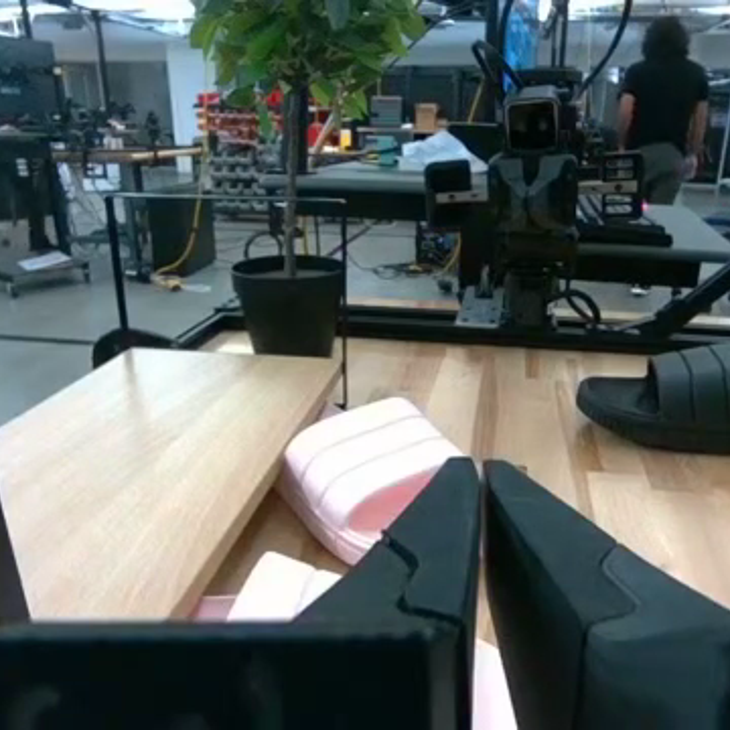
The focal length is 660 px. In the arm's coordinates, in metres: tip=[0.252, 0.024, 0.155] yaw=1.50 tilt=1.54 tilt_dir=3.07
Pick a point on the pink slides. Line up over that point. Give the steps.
Pink slides: pixel (363, 467)
Going straight down, the gripper lands: below the picture
Offset right in the picture ≈ -0.042 m
Offset up in the picture ≈ 0.248 m
Picture right, in the arm's axes = (cos(yaw), sin(yaw)) = (cos(1.50), sin(1.50)) = (0.071, 0.997)
Picture up, in the arm's axes = (-sin(yaw), cos(yaw)) = (-0.997, 0.071)
Move = offset right × picture right + offset up × picture up = -0.042 × (0.071, 0.997) + 0.248 × (-0.997, 0.071) = (-0.250, -0.024) m
Target = tip + move = (0.252, 0.024) + (-0.250, -0.024) = (0.002, 0.000) m
Distance to move = √((-0.250)² + (-0.024)²) = 0.251 m
Lined up to begin with (within 0.02 m)? 0.251 ≥ 0.02, so no
